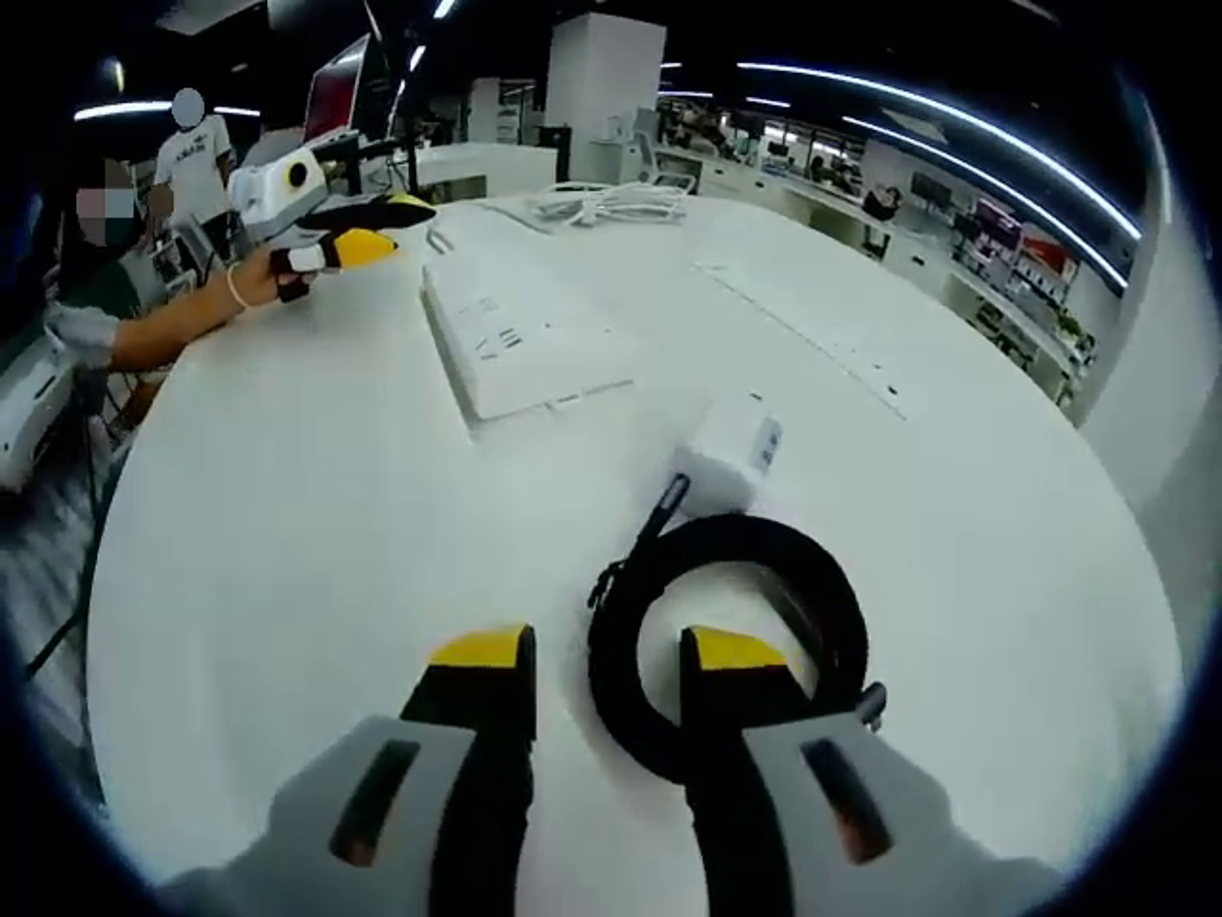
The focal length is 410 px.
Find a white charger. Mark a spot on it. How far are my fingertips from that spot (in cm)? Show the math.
Where the fingertips would meet: pixel (644, 622), depth ≈ 12.8 cm
White charger: pixel (728, 457), depth ≈ 14.5 cm
Forward = object depth - fingertip depth = 14.5 - 12.8 = 1.7 cm
Right of the fingertips ≈ 3.2 cm
Down from the fingertips ≈ -5.5 cm
Distance = sqrt(forward^2 + right^2 + down^2) = sqrt(1.7^2 + 3.2^2 + (-5.5)^2) = 6.6 cm
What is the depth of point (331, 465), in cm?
17.9
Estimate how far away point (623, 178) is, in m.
3.04
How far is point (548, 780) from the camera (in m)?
0.10
